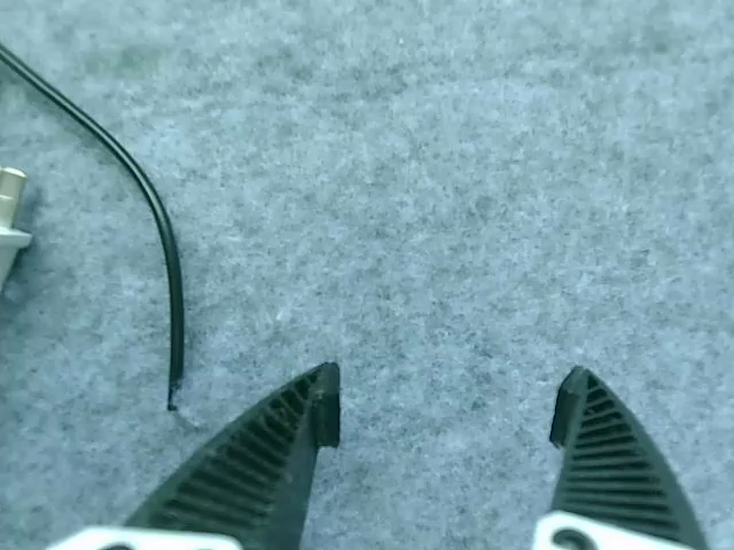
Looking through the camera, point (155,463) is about 13.6 centimeters away.
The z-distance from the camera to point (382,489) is 13.8 centimeters.
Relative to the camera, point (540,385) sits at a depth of 14.3 centimeters.
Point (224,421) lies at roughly 13.8 centimeters from the camera.
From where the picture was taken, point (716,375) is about 14.7 centimeters away.
